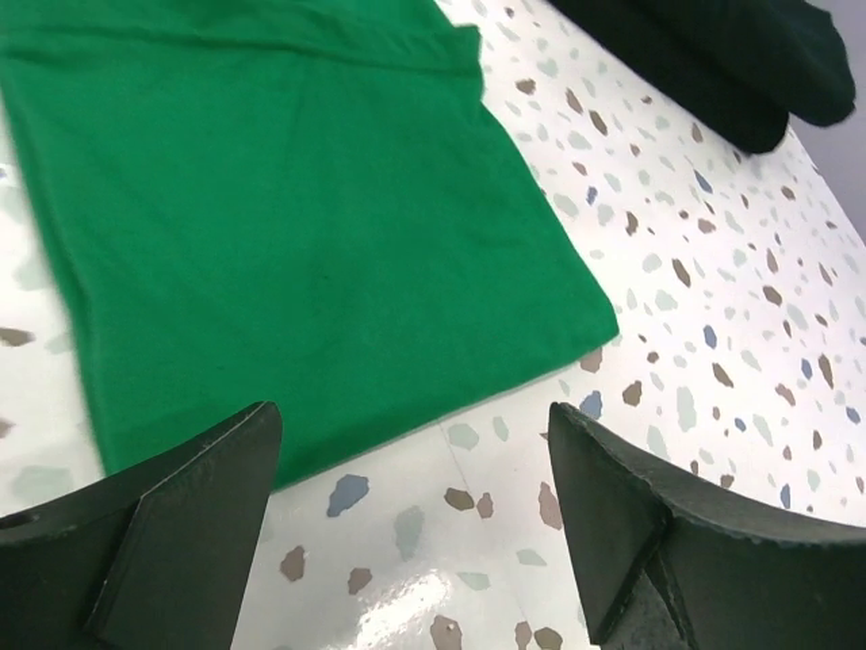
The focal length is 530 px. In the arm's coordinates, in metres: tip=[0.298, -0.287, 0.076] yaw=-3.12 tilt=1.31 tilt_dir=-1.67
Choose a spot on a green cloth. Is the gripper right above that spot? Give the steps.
Green cloth: at (287, 209)
Where the gripper would land: (351, 456)
Error right in the image ≈ -0.037 m
Error up in the image ≈ 0.099 m
Image right, in the arm's axes = (cos(yaw), sin(yaw)) = (cos(-3.12), sin(-3.12)) = (-1.000, -0.022)
Image up, in the arm's axes = (-sin(yaw), cos(yaw)) = (0.022, -1.000)
Move = error right * image right + error up * image up = -0.037 * (-1.000, -0.022) + 0.099 * (0.022, -1.000) = (0.039, -0.098) m
New position = tip + move = (0.298, -0.287) + (0.039, -0.098) = (0.337, -0.385) m
Distance to move = sqrt(0.039^2 + (-0.098)^2) = 0.105 m
Lined up (within 0.02 m)? 0.105 >= 0.02, so no
